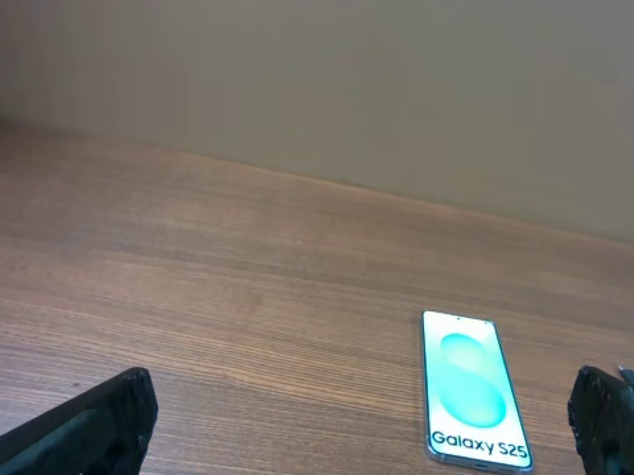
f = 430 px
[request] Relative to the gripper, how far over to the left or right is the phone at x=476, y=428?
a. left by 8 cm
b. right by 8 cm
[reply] b. right by 8 cm
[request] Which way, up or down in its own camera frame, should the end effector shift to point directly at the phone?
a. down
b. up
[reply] a. down
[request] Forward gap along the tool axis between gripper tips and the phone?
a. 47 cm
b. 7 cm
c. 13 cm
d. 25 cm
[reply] c. 13 cm
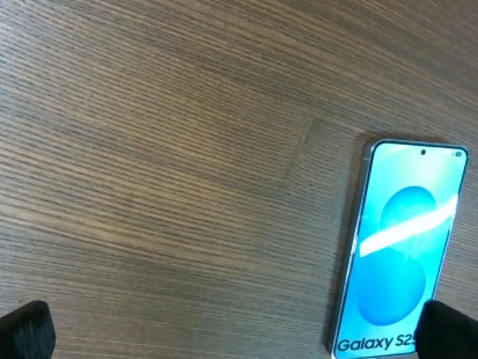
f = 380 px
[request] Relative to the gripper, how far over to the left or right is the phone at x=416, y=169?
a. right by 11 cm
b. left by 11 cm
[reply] a. right by 11 cm
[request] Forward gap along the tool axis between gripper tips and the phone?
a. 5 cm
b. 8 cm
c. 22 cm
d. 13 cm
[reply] d. 13 cm
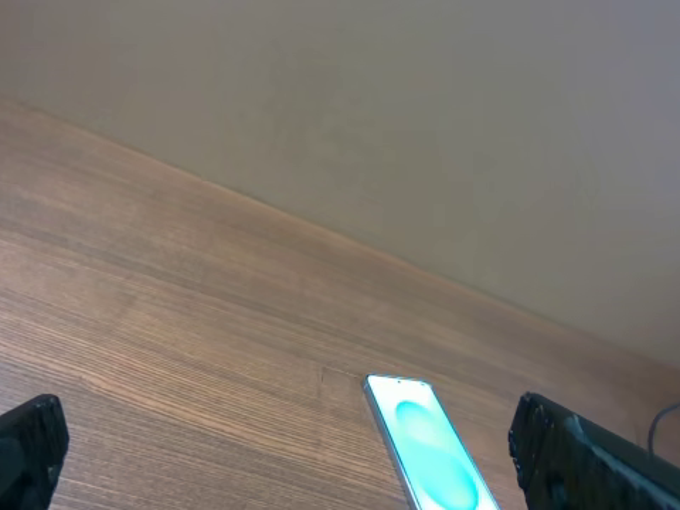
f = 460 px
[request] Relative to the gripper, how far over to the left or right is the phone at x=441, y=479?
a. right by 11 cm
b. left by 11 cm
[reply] a. right by 11 cm
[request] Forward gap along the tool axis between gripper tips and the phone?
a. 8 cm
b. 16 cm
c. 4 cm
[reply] b. 16 cm
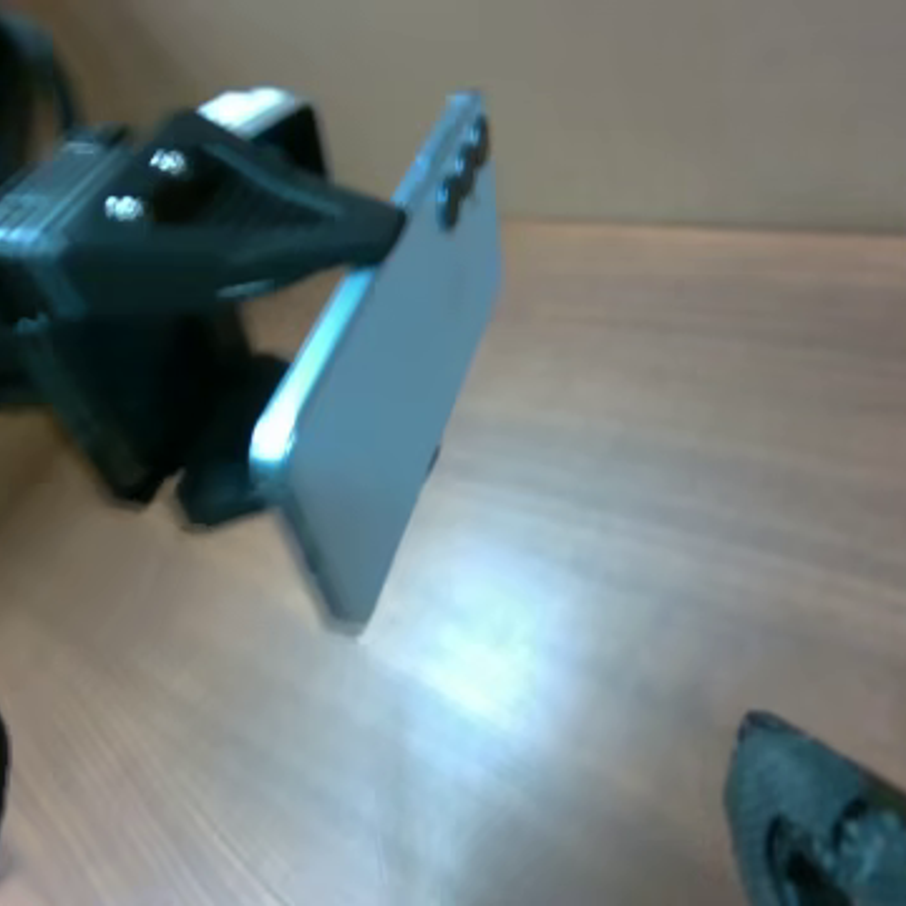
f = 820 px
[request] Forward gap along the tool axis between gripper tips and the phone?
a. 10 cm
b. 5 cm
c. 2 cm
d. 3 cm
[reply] a. 10 cm
